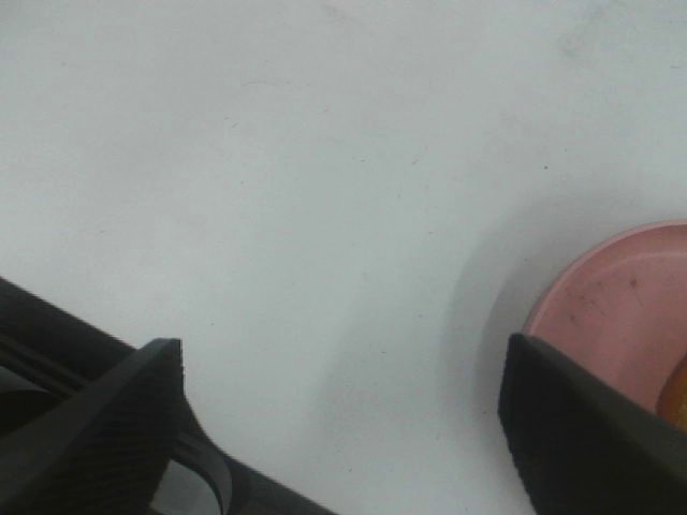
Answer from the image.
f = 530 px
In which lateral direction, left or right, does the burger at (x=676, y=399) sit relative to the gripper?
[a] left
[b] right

[b] right

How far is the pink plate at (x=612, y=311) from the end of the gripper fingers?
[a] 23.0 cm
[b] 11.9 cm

[a] 23.0 cm

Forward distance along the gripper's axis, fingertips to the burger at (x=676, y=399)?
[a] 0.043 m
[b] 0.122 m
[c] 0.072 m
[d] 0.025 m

[b] 0.122 m

